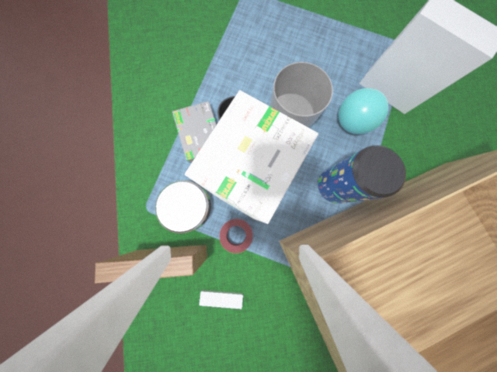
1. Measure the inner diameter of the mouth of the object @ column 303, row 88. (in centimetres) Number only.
8.8
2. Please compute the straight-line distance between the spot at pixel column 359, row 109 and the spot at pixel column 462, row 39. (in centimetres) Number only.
13.1
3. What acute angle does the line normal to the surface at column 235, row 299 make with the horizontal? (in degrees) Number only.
90
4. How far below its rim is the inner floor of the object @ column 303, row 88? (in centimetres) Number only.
7.4
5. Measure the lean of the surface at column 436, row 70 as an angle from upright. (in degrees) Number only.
0
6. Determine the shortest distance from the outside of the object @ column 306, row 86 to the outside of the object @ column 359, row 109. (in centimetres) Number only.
3.4
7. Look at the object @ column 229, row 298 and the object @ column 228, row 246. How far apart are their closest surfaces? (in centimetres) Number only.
6.7
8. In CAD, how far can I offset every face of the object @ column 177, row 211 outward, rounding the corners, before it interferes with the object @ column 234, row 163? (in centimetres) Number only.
1.8
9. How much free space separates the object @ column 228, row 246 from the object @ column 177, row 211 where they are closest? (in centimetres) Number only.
2.9
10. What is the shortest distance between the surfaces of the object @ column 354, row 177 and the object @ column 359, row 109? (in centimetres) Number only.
5.9
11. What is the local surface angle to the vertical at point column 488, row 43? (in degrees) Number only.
90
